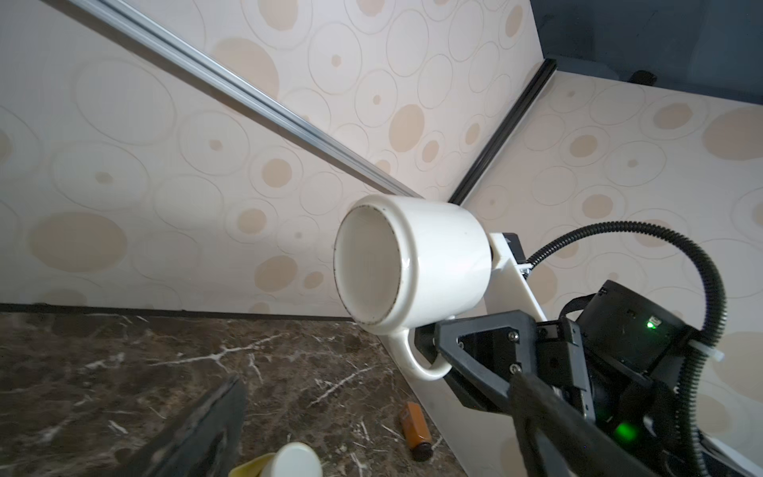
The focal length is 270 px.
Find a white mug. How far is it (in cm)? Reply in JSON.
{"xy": [411, 249], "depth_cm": 14.3}
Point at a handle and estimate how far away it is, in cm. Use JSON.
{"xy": [401, 351], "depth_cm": 16.2}
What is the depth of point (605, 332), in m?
0.226
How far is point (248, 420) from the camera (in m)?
0.449
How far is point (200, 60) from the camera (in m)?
0.359
